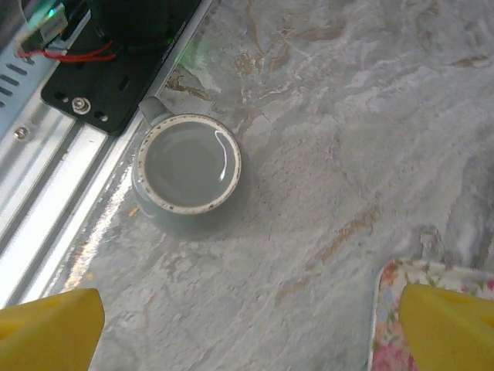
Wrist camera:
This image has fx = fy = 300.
**Question:** Relative to the floral tray @ (390, 355), is steering to the right a move away from or toward it?
A. away from B. toward
**Answer:** B

**Question:** If the floral tray @ (390, 355) is the target, which direction of camera turn would correct the aim, left or right?
A. left B. right
**Answer:** B

